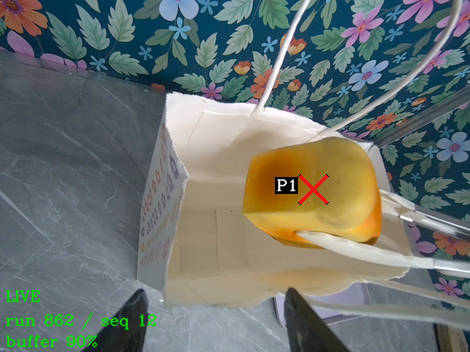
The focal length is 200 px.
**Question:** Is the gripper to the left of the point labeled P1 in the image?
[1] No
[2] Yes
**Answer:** 2

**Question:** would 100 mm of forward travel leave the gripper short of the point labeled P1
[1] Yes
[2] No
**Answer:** 2

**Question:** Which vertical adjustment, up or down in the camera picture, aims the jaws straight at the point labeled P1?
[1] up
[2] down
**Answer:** 1

